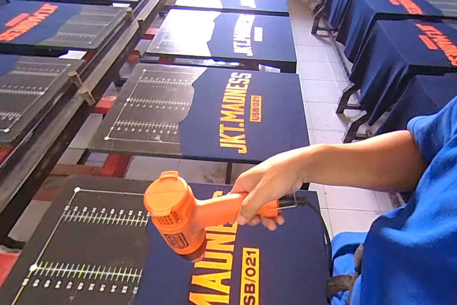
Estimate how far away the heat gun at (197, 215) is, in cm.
38.7
